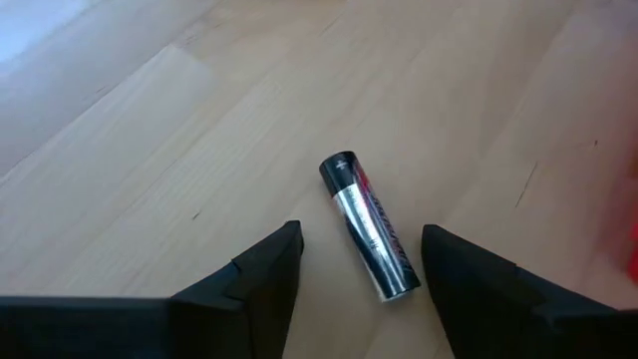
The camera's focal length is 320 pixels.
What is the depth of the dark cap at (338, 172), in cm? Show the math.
Real size: about 1.1 cm
Edge pixels: (323, 180), (355, 164)
Size in pixels = sqrt((355 - 323)^2 + (180 - 164)^2) = 36 px
Distance from the camera = focal length * real size / size in pixels = 320 * 1.1 / 36 = 9.8 cm
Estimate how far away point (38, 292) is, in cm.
9.4
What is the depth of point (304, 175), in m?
0.112
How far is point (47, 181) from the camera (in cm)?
10.8
